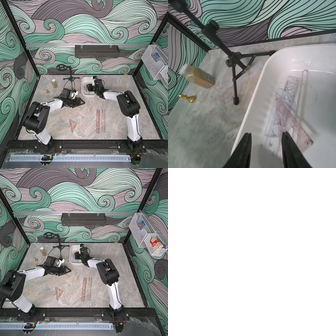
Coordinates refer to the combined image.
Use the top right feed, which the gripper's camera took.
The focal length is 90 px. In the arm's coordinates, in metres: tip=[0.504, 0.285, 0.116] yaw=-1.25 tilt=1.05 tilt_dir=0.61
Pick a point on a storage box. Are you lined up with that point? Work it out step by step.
Storage box: pixel (332, 48)
Where the gripper would land, going straight down: (291, 139)
Error right in the image ≈ 0.102 m
Error up in the image ≈ 0.132 m
Image right, in the arm's axes = (cos(yaw), sin(yaw)) = (cos(-1.25), sin(-1.25)) = (0.315, -0.949)
Image up, in the arm's axes = (-sin(yaw), cos(yaw)) = (0.949, 0.315)
Move = error right × image right + error up × image up = 0.102 × (0.315, -0.949) + 0.132 × (0.949, 0.315) = (0.157, -0.055) m
New position = tip + move = (0.504, 0.285) + (0.157, -0.055) = (0.661, 0.230) m
Distance to move = √(0.157² + (-0.055)²) = 0.166 m
Lined up (within 0.02 m)? 0.166 ≥ 0.02, so no
